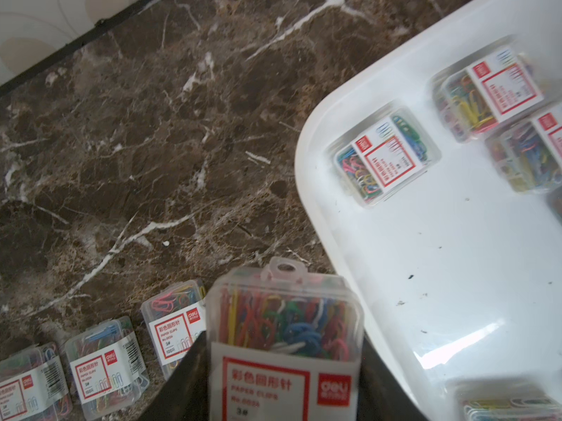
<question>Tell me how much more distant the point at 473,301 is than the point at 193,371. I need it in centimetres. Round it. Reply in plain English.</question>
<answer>12cm.</answer>
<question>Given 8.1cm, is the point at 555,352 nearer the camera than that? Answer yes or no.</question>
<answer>no</answer>
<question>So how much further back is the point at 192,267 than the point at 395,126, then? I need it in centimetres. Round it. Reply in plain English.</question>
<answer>Around 4cm, I think.</answer>
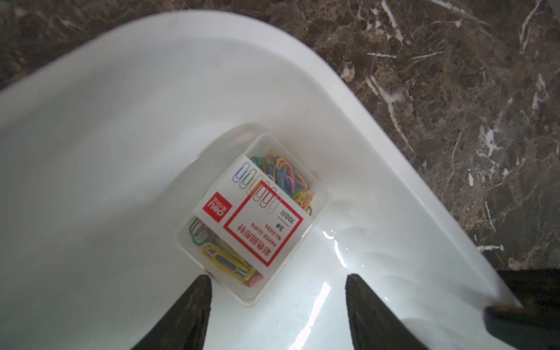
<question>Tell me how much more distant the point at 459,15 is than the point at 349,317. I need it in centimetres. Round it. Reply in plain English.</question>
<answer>10cm.</answer>
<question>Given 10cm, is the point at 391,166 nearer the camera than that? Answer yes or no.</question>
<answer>yes</answer>
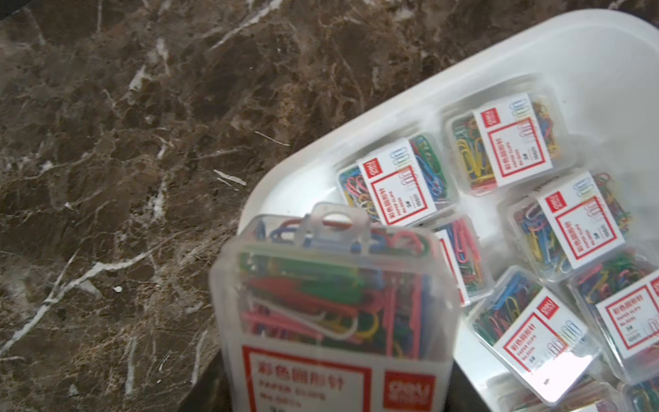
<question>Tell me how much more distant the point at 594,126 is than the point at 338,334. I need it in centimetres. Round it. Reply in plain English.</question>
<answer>14cm.</answer>
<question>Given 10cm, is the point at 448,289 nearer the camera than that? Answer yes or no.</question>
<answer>yes</answer>
